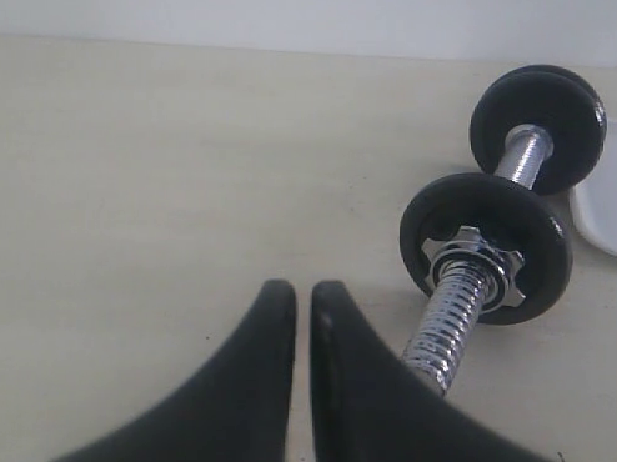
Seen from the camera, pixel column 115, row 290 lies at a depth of 14.5 inches.
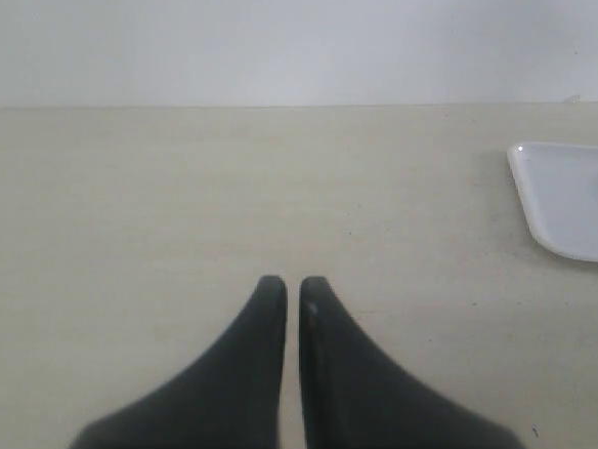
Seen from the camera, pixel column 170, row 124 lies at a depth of 24.6 inches.
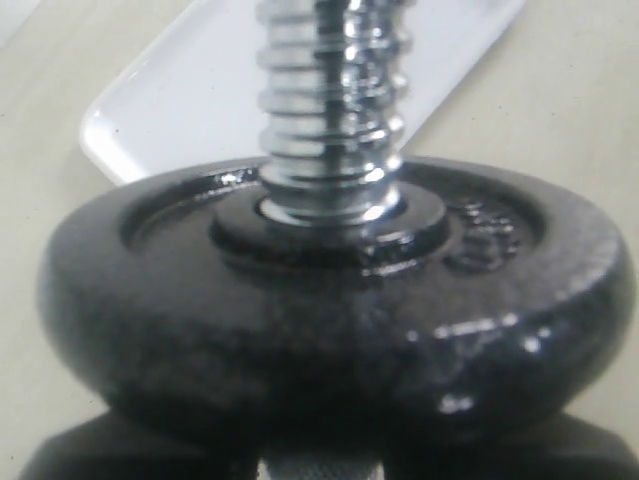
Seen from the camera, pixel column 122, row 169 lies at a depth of 14.2 inches.
